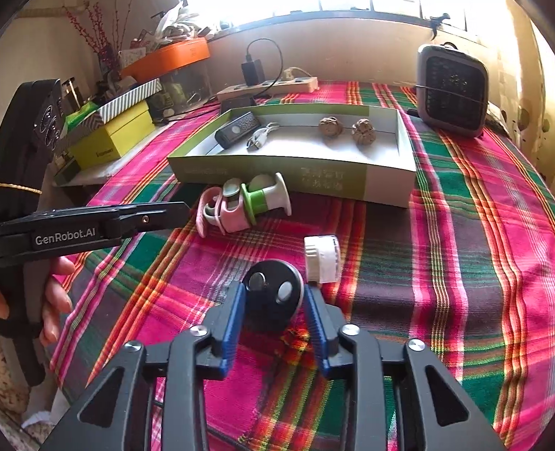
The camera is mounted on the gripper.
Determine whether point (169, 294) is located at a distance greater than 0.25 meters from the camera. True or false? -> False.
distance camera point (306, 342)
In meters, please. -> 0.107 meters.
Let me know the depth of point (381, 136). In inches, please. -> 9.5 inches.
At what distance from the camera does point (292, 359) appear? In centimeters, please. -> 10.2 centimeters.
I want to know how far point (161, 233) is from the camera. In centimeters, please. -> 19.0 centimeters.
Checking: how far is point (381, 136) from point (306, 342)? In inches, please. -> 9.7 inches.
